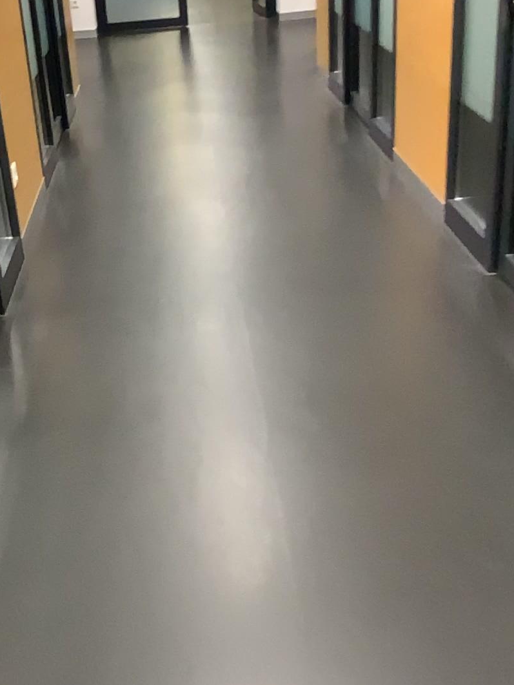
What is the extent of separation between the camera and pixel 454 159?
4.30 meters

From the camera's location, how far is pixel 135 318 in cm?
365

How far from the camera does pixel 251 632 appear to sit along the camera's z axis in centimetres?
207

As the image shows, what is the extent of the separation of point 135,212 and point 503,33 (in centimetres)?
194

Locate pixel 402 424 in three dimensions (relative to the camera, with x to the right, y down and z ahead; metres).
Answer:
(0.39, 0.23, 2.83)

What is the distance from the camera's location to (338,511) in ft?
8.05

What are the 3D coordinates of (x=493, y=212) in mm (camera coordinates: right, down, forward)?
(841, -462, 3766)

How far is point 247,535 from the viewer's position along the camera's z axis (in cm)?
238

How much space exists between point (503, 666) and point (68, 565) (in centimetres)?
97

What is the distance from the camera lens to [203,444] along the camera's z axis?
278 centimetres

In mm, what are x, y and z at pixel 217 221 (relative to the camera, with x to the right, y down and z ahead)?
(-176, -537, 4617)

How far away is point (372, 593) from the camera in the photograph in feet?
7.13

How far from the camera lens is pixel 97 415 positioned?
297cm

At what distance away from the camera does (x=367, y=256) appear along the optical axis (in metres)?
4.12
